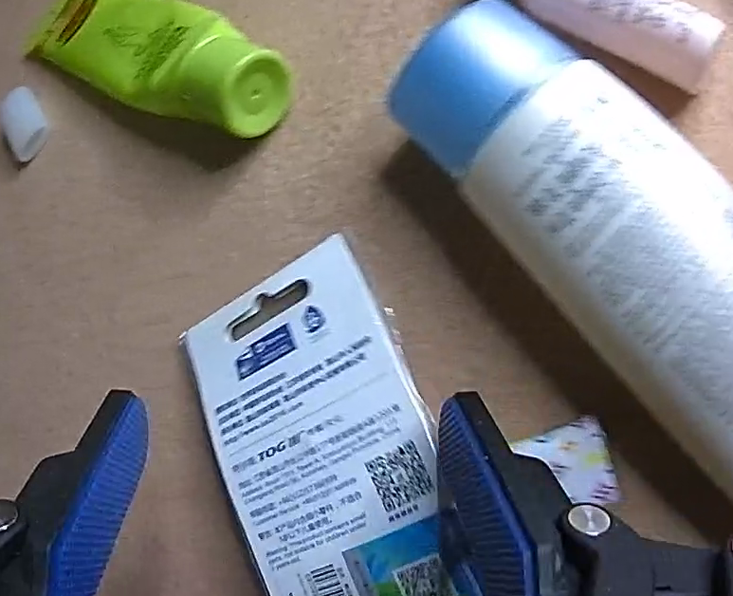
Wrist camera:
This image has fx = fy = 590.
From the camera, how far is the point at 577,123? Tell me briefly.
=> Measured from the camera, the point at 577,123 is 11.1 centimeters away.
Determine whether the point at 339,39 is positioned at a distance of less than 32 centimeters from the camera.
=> Yes
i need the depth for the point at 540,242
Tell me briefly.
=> The point at 540,242 is at a depth of 11.7 centimeters.
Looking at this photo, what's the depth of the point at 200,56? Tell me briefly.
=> Relative to the camera, the point at 200,56 sits at a depth of 15.2 centimeters.
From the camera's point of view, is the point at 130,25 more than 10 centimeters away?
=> Yes
